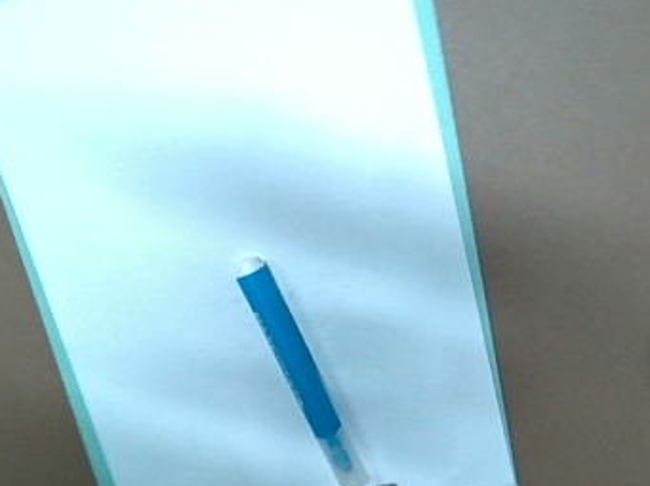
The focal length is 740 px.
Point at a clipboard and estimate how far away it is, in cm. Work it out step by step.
Position in the image: (201, 101)
Opposite edges: (32, 290), (465, 192)
Apparent size = √((465 - 32)² + (290 - 192)²) = 444 px
Physical size ≈ 22.2 cm
Distance from the camera = focal length × physical size / apparent size = 740 × 22.2 / 444 = 37.0 cm
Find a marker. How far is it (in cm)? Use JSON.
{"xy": [260, 288], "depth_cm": 36.0}
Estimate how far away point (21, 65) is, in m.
0.344
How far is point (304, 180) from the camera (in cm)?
35.5
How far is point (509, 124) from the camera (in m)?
0.348
